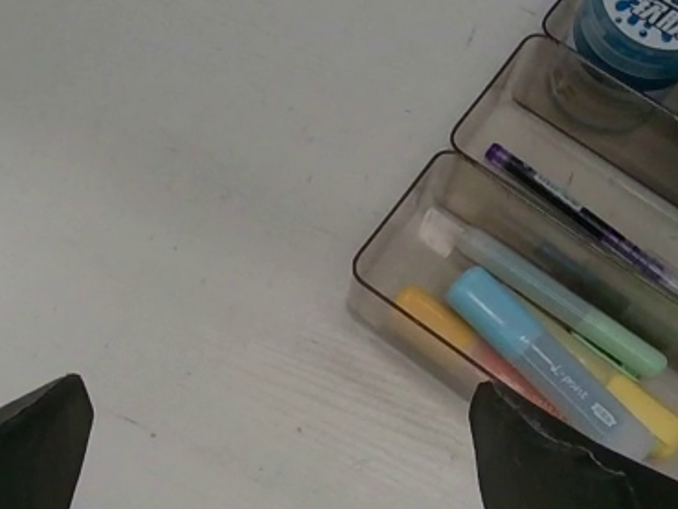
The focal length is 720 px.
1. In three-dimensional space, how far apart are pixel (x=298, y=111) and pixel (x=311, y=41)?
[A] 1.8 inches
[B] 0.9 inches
[A] 1.8 inches
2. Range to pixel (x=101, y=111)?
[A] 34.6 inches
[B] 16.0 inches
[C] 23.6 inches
[B] 16.0 inches
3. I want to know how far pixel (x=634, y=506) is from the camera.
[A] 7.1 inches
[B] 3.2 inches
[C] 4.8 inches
[B] 3.2 inches
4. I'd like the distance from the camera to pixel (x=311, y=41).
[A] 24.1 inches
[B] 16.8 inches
[B] 16.8 inches
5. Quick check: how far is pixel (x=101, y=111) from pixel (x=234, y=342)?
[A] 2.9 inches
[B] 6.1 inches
[B] 6.1 inches
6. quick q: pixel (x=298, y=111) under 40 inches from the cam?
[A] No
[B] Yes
[B] Yes
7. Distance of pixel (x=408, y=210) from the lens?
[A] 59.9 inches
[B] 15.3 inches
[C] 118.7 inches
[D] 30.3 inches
[B] 15.3 inches
